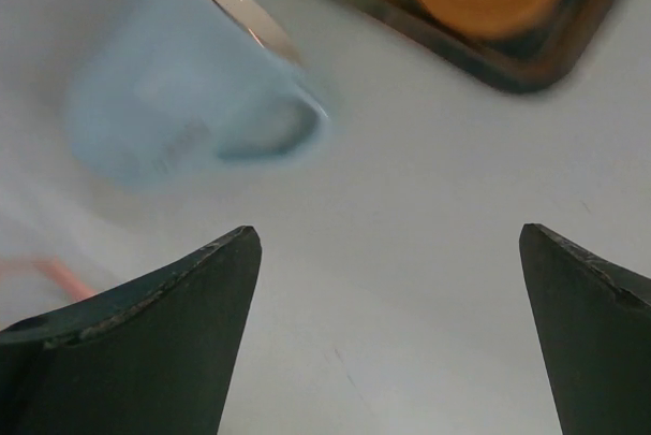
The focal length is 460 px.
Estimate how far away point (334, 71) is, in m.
0.273
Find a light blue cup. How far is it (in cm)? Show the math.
Pixel: (191, 101)
Edge pixels: (132, 187), (266, 14)
Size in pixels = sqrt((266 - 132)^2 + (187 - 14)^2) = 219 px
Actual size ≈ 13.8 cm
Depth = focal length * actual size / size in pixels = 460 * 13.8 / 219 = 29.0 cm
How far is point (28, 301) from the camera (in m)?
0.305
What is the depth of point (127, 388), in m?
0.077
